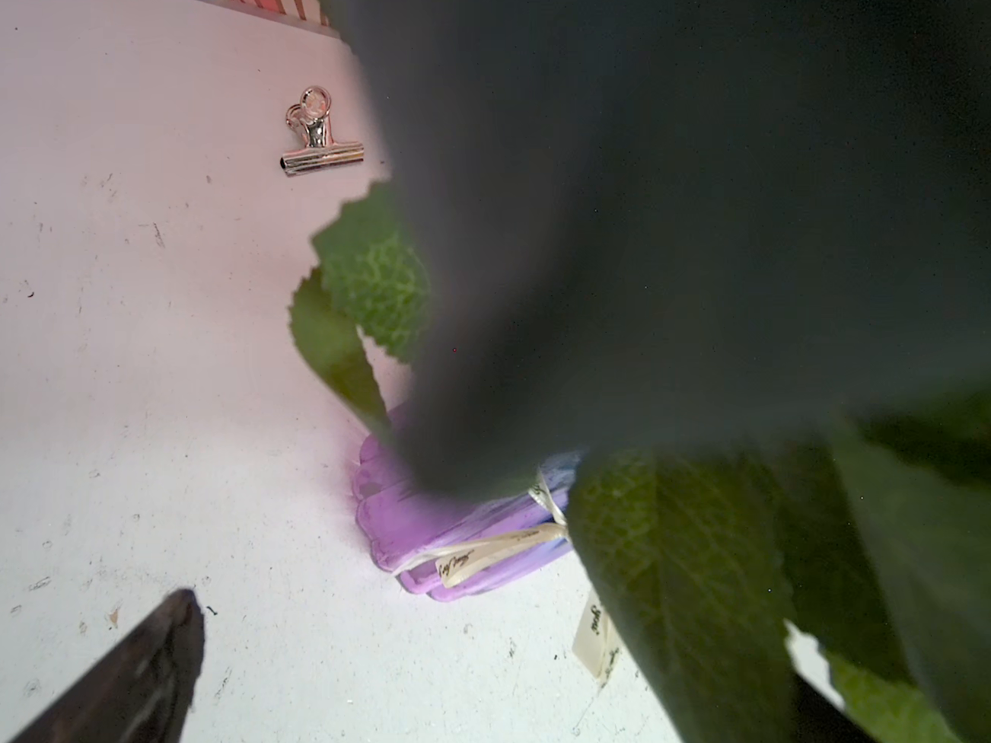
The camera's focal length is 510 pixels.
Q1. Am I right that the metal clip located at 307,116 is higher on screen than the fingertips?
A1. Yes.

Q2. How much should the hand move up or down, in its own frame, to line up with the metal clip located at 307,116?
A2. 4.9 centimetres up in the wrist view.

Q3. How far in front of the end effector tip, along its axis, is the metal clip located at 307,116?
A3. Something like 34.6 centimetres.

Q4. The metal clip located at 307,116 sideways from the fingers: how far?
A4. Should be 9.3 centimetres to the left.

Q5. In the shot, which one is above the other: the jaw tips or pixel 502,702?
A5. In the shot, the jaw tips are above pixel 502,702.

